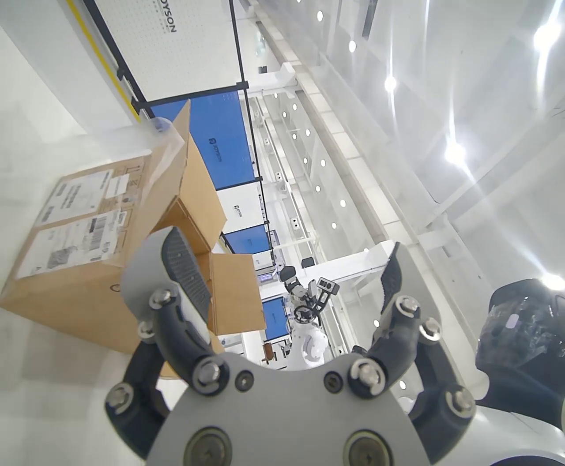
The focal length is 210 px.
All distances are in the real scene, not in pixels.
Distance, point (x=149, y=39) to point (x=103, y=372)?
2.433 m

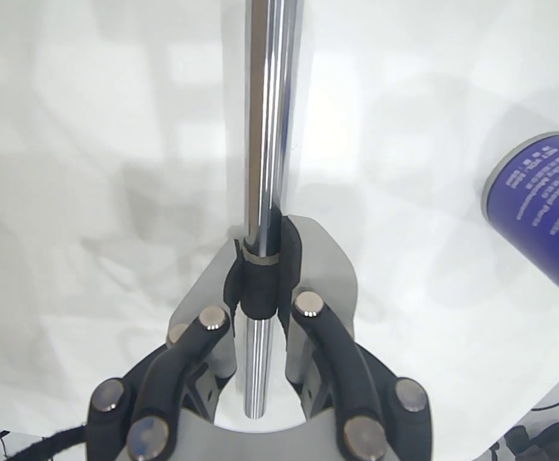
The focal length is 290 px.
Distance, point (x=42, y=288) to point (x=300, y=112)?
0.165 m

